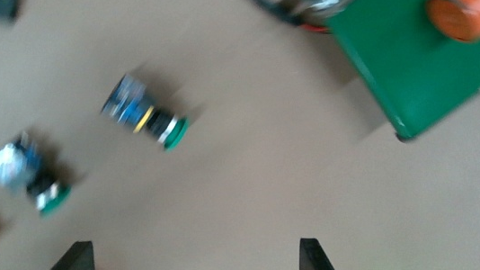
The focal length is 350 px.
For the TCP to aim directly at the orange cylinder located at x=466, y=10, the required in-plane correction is 196 millimeters right and 133 millimeters up.
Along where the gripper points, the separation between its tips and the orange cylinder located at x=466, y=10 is 109 millimeters.
